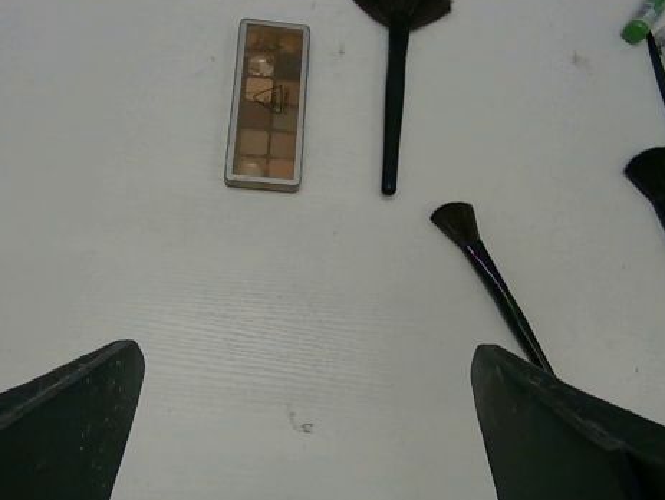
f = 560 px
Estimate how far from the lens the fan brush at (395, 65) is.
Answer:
Around 42.1 cm.
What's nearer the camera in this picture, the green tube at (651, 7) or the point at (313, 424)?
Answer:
The point at (313, 424).
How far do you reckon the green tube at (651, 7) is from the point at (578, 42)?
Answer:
Around 6.4 cm.
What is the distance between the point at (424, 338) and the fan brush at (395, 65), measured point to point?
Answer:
Around 20.1 cm.
